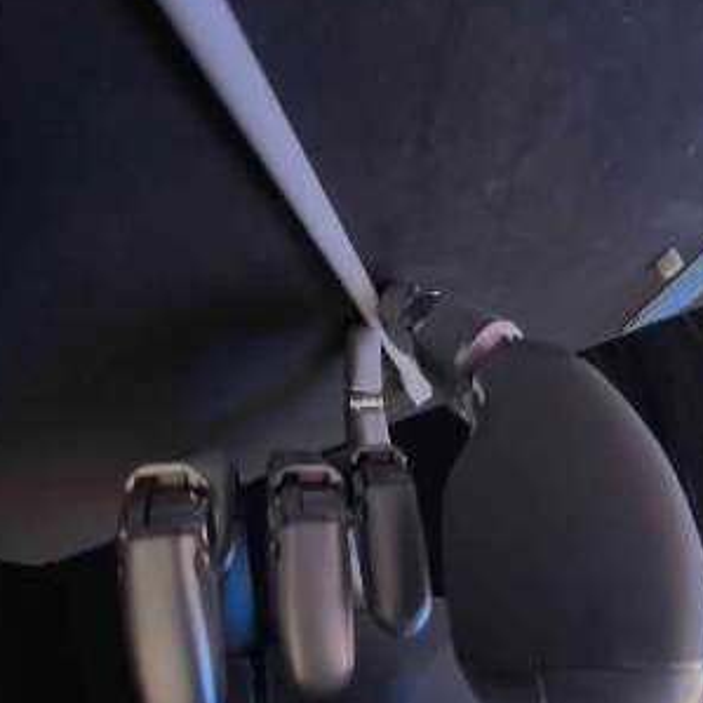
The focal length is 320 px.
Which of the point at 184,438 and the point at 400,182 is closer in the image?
the point at 400,182

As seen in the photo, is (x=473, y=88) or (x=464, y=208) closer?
(x=473, y=88)

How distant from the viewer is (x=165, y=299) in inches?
3.61

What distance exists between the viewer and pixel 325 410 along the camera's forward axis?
200mm

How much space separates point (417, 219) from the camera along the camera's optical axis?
0.329 ft

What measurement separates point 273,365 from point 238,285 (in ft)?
0.154

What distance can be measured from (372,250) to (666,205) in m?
0.170

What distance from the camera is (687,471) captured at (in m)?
0.575

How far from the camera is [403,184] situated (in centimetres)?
8.9

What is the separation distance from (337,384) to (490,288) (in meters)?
0.091

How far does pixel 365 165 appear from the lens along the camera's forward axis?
8.1 cm

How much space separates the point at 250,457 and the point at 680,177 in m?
0.298

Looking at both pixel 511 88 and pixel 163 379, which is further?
pixel 163 379

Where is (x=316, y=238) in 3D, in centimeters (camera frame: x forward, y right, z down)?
(9.2, -1.1, -2.6)

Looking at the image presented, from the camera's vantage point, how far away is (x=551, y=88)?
0.220 feet

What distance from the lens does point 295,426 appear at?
0.203 metres

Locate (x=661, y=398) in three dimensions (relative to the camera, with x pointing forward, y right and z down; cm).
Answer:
(68.6, 98.5, 8.0)

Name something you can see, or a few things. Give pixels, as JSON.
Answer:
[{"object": "stick", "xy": [245, 95]}]
